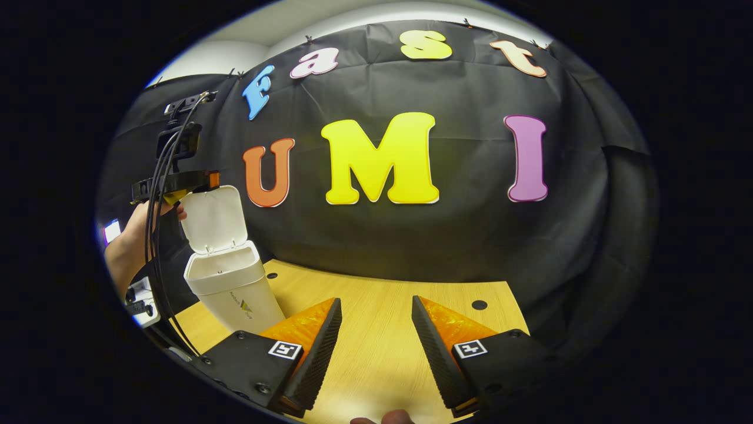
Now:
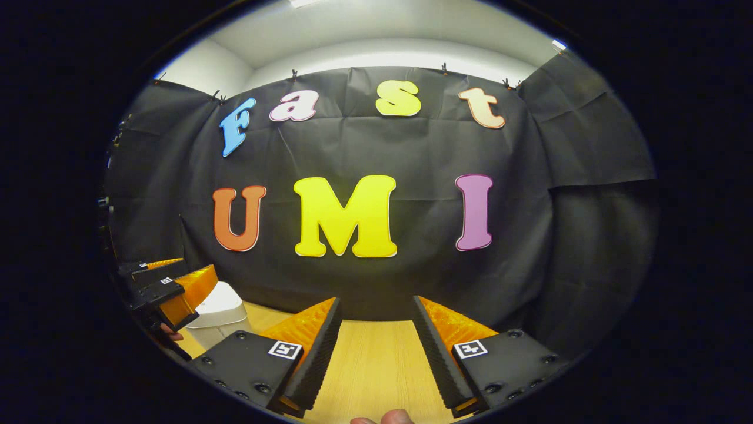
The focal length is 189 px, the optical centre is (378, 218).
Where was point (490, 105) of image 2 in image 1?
[526, 56]
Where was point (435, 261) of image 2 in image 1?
[483, 213]
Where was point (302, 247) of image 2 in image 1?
[333, 194]
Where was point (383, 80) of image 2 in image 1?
[405, 31]
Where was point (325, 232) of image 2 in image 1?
[357, 177]
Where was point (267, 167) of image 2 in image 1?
[294, 120]
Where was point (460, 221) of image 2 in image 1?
[513, 165]
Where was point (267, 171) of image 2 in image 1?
[294, 123]
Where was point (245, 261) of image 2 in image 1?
[276, 217]
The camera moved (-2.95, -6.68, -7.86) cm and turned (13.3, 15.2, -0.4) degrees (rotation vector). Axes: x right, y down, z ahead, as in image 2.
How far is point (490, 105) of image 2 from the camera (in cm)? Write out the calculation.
In image 1: (526, 56)
Lens distortion: too large to triangulate
Depth ≈ 66.8 cm
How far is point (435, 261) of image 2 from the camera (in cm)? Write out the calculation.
In image 1: (483, 213)
Lens distortion: too large to triangulate
Depth ≈ 64.5 cm
